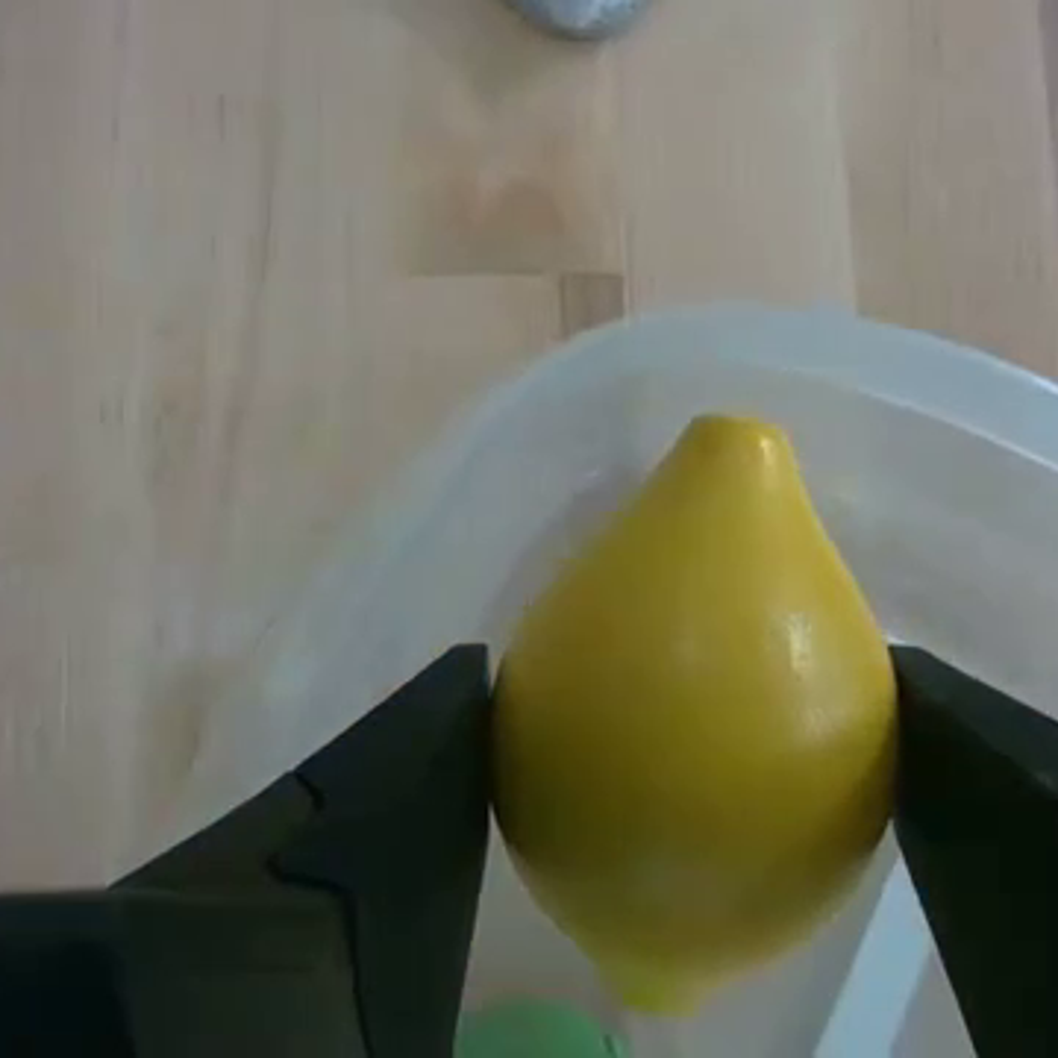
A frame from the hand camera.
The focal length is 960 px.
Q: How far does the camera sit from the yellow lemon located at (692, 695)? Report lengths in centimetres. Use a full sentence.
A: In this image, the depth of the yellow lemon located at (692, 695) is roughly 8.5 cm.
Q: How wide is the yellow lemon located at (692, 695), for grasping purposes? Report lengths in centimetres. Use a full sentence.
A: The breadth of the yellow lemon located at (692, 695) is about 4.0 cm.
